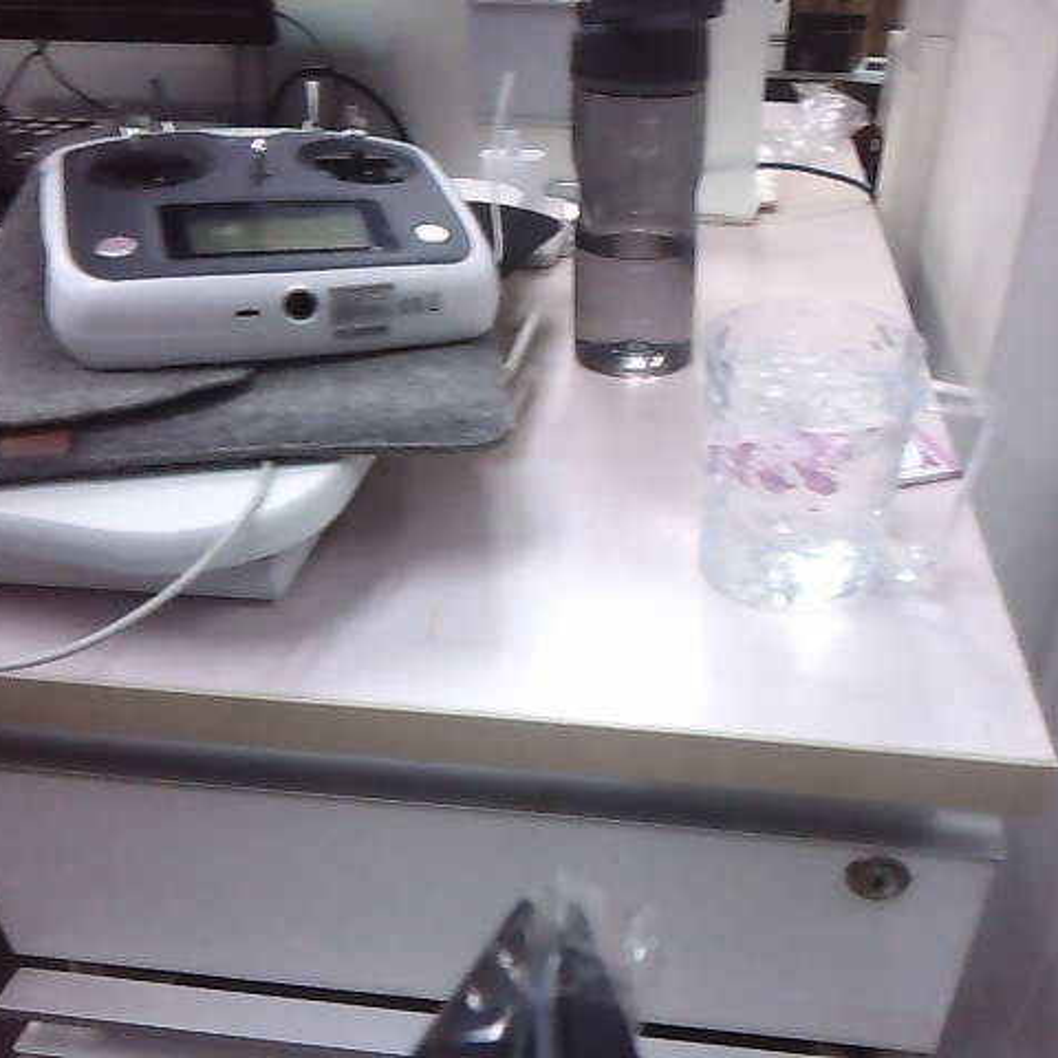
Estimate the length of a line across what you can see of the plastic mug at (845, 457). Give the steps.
Actual span ≈ 10.9 cm
Edge pixels: (842, 596), (850, 307)
Span in pixels = √((850 - 842)² + (596 - 307)²) = 289 px
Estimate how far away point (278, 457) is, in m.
0.349
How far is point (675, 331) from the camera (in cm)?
56.9
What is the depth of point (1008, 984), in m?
0.679
